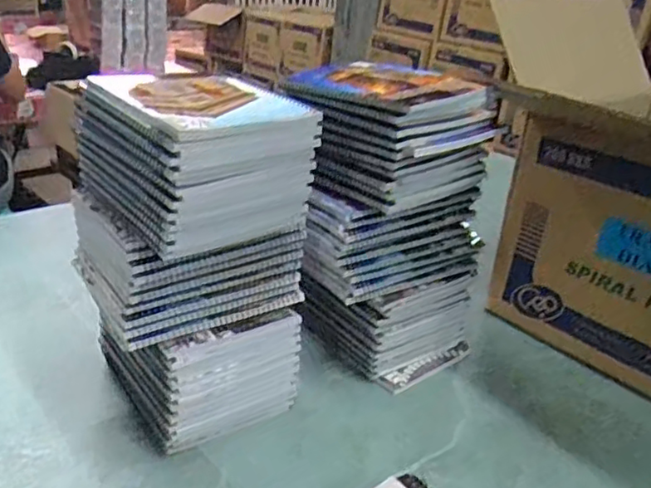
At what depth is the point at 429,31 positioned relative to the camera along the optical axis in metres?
2.80

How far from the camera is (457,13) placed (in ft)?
8.69

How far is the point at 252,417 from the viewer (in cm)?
67.3

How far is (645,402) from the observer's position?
789 millimetres

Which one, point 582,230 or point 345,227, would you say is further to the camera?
point 582,230

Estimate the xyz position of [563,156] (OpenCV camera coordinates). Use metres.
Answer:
(0.310, -0.115, 0.840)

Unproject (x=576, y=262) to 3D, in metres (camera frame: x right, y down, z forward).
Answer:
(0.328, 0.024, 0.842)

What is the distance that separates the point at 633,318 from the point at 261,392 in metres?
0.47

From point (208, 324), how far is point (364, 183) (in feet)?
0.73

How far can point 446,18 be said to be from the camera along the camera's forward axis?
8.937ft

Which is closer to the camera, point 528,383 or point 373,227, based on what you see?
point 373,227

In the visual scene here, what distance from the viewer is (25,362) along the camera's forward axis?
0.76 meters

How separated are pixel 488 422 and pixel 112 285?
448 millimetres

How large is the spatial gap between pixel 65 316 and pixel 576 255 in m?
0.70

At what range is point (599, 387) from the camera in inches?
31.97

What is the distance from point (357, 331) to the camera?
0.77 m

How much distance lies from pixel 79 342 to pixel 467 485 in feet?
1.64

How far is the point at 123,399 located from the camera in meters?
0.70

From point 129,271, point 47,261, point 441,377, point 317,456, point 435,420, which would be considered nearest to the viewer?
point 129,271

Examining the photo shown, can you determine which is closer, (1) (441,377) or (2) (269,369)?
(2) (269,369)

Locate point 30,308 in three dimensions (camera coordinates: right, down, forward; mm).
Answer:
(-425, 93, 876)

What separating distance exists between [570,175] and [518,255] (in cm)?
13.2

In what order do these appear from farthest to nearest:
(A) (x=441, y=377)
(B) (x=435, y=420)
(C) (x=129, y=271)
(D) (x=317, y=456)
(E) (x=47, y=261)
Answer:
(E) (x=47, y=261) > (A) (x=441, y=377) > (B) (x=435, y=420) > (D) (x=317, y=456) > (C) (x=129, y=271)
